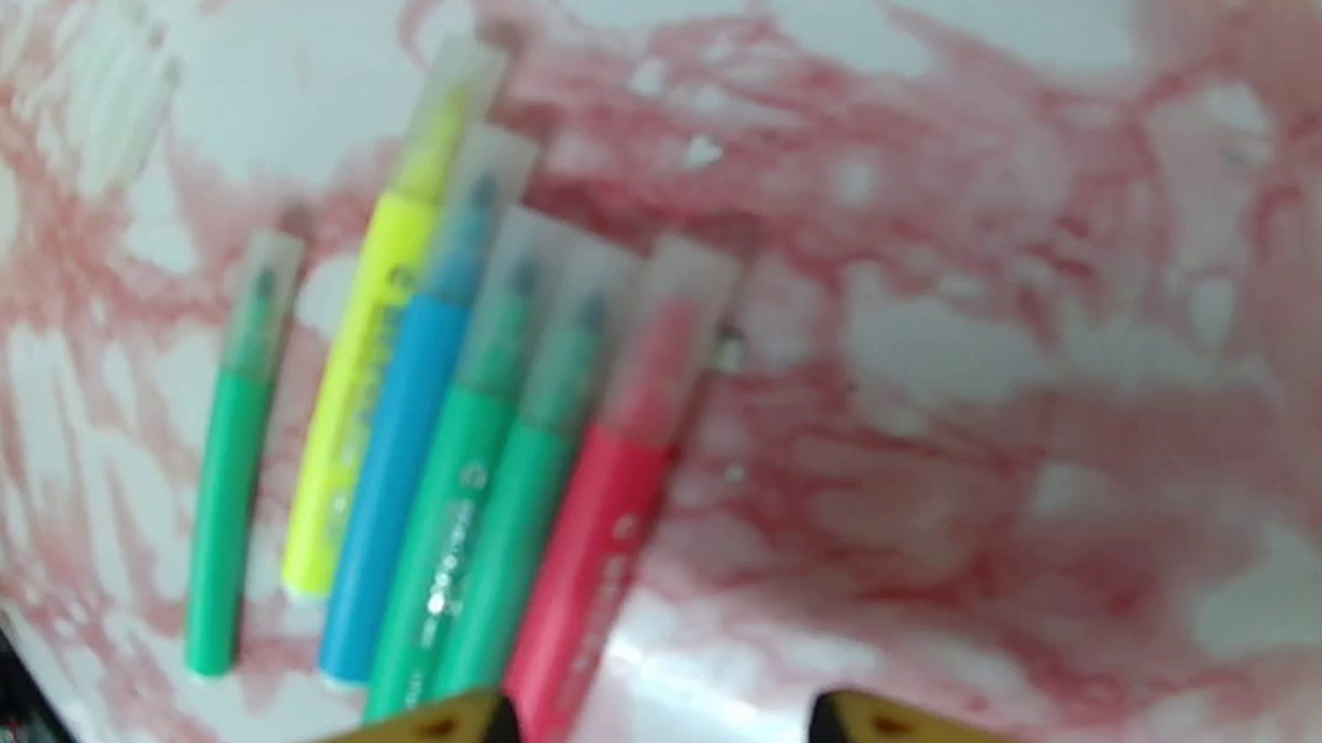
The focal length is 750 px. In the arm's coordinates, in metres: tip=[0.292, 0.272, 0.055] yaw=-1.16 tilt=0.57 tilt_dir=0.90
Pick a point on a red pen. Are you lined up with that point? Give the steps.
Red pen: pixel (602, 549)
Going straight down, the gripper lands at: (757, 626)
Offset right in the image ≈ -0.026 m
Offset up in the image ≈ 0.017 m
Image right, in the arm's axes = (cos(yaw), sin(yaw)) = (cos(-1.16), sin(-1.16)) = (0.399, -0.917)
Image up, in the arm's axes = (-sin(yaw), cos(yaw)) = (0.917, 0.399)
Move = offset right * image right + offset up * image up = -0.026 * (0.399, -0.917) + 0.017 * (0.917, 0.399) = (0.005, 0.031) m
New position = tip + move = (0.292, 0.272) + (0.005, 0.031) = (0.297, 0.303) m
Distance to move = sqrt(0.005^2 + 0.031^2) = 0.031 m
Lined up (within 0.02 m)? 0.031 >= 0.02, so no
